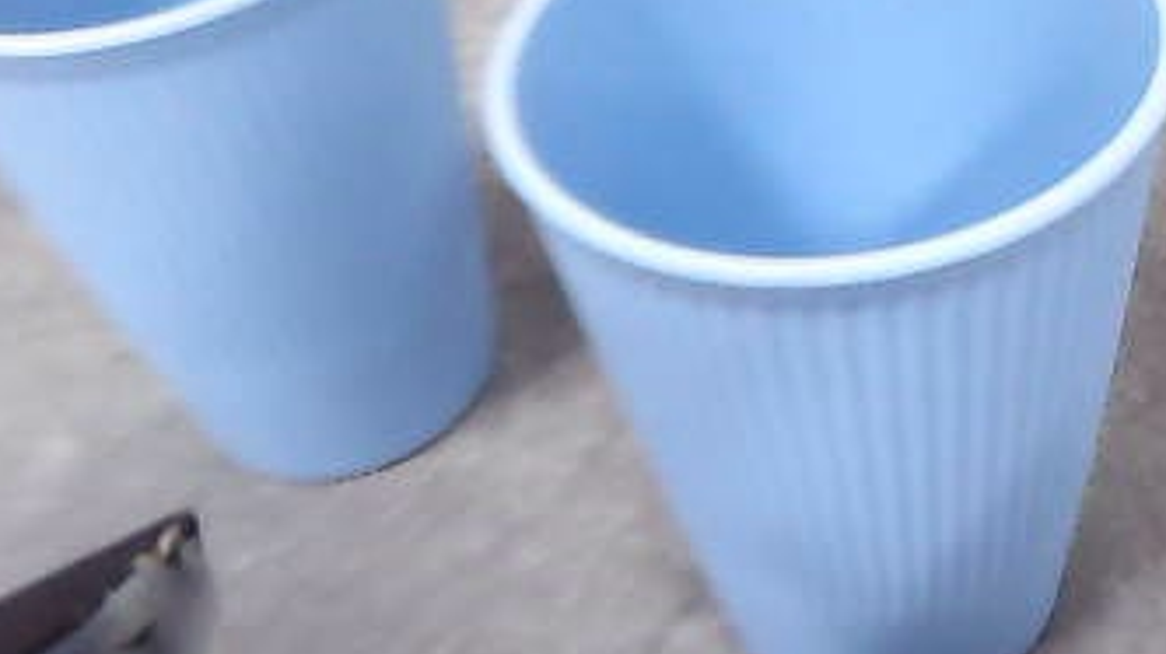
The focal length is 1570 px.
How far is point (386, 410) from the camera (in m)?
0.276
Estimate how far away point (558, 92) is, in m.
0.202
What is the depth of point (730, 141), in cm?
23.3
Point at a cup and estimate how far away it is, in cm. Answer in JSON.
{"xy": [828, 120], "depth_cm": 23.6}
